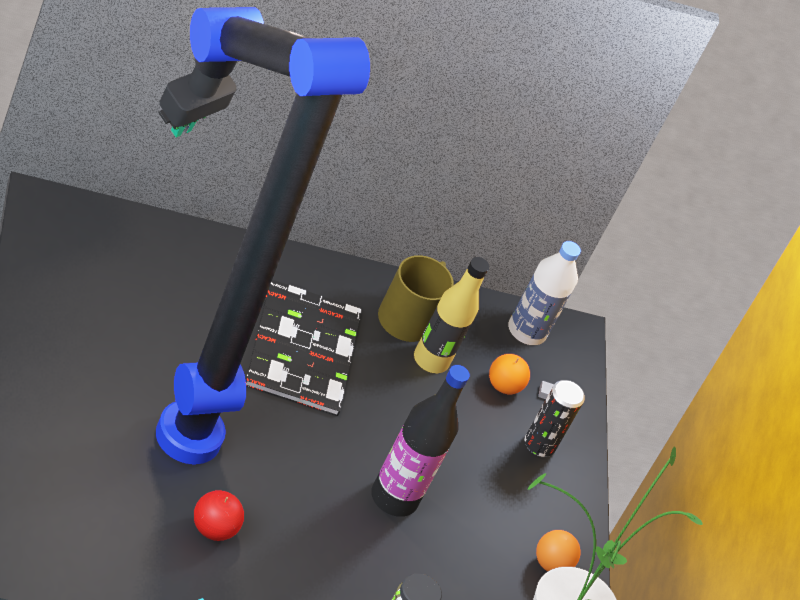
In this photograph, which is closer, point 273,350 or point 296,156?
point 296,156

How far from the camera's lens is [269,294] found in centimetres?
488.1

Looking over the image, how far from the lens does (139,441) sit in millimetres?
4622

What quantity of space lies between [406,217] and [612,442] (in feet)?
2.953

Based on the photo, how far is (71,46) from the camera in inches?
196.61

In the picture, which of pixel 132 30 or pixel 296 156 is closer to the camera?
pixel 296 156

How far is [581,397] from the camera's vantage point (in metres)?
4.779

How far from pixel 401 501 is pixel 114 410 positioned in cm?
45.0

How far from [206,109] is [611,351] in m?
1.783

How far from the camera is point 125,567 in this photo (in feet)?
14.641

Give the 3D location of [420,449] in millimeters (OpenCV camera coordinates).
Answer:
(30, 220, 4571)

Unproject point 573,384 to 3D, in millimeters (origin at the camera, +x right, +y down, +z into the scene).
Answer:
(267, 130, 4791)

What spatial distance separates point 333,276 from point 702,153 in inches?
70.85

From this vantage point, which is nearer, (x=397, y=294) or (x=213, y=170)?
(x=397, y=294)

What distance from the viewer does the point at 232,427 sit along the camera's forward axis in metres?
4.697

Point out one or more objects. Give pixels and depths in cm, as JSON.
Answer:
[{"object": "can", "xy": [554, 418], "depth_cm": 478.7}]

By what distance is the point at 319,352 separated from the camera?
4.835m

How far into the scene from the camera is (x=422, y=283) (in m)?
4.953
